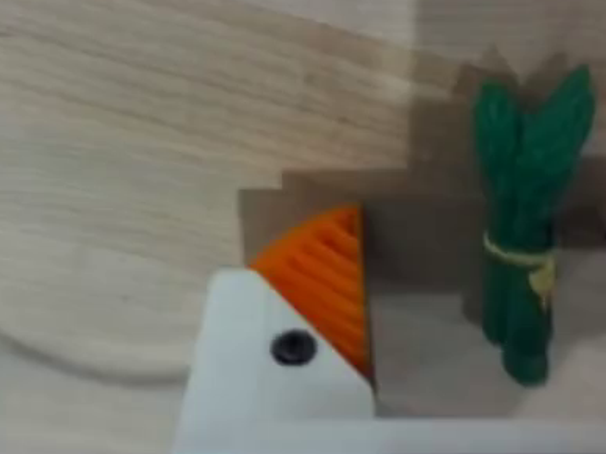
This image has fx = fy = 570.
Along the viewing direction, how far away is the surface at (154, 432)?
It's 24.1 centimeters away.
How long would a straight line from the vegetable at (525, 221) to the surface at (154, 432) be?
~17.1 centimeters
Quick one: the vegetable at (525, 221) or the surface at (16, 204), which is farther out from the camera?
The surface at (16, 204) is more distant.
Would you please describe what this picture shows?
A green toy-like bundle of leafy vegetables tied with a yellowish band lies on a light wood-grain surface, near a white gripper part with a ridged orange piece.
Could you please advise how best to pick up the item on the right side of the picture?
Grip it gently around its middle.
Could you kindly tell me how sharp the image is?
It is rather blurry.
